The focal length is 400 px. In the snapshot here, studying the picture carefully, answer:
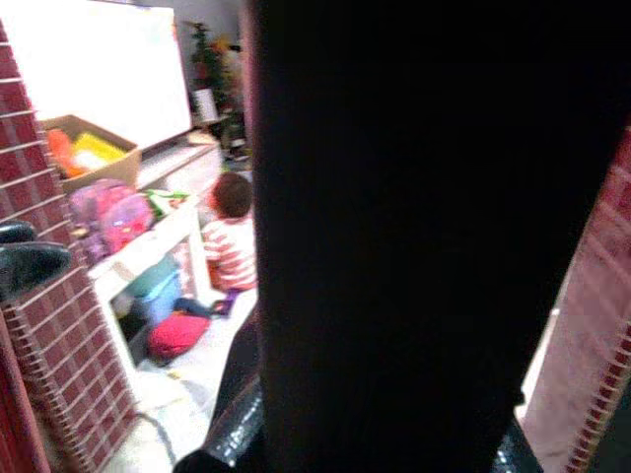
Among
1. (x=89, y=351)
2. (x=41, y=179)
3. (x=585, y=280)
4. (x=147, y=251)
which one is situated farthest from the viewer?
(x=147, y=251)

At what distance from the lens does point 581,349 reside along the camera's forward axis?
1.758ft

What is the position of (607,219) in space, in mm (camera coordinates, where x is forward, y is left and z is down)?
(489, -360, -14)

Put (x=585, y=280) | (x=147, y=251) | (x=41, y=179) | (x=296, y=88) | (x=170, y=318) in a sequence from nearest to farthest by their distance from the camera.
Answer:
(x=296, y=88)
(x=585, y=280)
(x=41, y=179)
(x=147, y=251)
(x=170, y=318)

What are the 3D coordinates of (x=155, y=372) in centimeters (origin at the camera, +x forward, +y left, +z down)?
(113.1, 44.9, 40.2)

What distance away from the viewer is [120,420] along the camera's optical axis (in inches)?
36.83

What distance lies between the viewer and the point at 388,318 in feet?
0.201

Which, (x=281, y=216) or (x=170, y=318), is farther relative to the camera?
(x=170, y=318)

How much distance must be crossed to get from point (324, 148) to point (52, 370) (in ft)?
2.884

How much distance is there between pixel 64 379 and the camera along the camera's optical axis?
765 millimetres

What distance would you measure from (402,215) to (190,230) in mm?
1227

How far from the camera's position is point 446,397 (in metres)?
0.068

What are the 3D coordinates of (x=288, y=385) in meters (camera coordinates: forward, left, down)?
(0.074, 0.005, 0.028)

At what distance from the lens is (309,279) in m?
0.062

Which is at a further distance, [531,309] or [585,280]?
[585,280]

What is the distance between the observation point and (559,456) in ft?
1.904

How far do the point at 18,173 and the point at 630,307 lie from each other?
0.856 meters

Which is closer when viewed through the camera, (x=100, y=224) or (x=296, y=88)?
(x=296, y=88)

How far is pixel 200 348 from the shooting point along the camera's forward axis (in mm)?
1212

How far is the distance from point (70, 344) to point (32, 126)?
1.337ft

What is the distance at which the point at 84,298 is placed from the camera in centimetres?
80.0

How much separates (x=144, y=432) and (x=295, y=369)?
3.569ft
